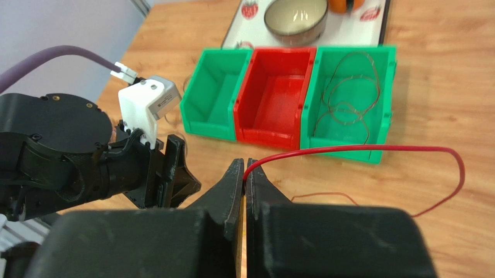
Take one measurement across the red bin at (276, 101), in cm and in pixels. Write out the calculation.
Real size ~ 18.3 cm
Opposite edges: (263, 146), (280, 48)
Size in the image = sqrt((280 - 263)**2 + (146 - 48)**2) = 99 px
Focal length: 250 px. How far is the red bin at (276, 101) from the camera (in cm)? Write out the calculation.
Distance = focal length * real size / size in the image = 250 * 18.3 / 99 = 46.2 cm
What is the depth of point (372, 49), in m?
0.39
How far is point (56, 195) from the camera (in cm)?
21.1
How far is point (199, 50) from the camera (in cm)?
66.2
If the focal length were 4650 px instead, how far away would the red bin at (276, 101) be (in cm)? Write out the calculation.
Distance = focal length * real size / size in the image = 4650 * 18.3 / 99 = 859.5 cm
